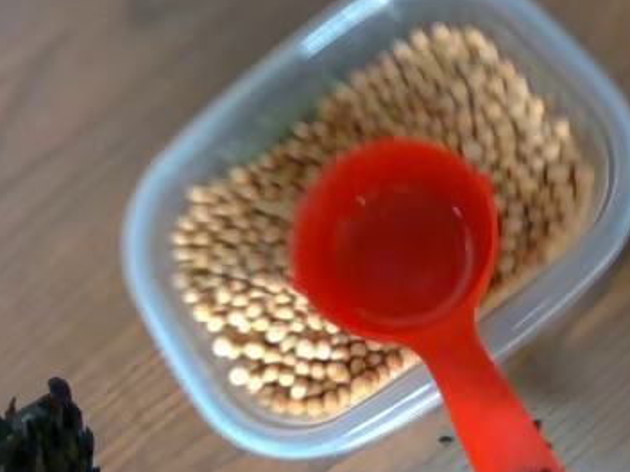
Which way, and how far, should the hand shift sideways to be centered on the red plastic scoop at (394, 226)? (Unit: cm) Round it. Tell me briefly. 1 cm to the right, roughly.
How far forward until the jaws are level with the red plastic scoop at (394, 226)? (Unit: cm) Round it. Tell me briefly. Estimated 10 cm.
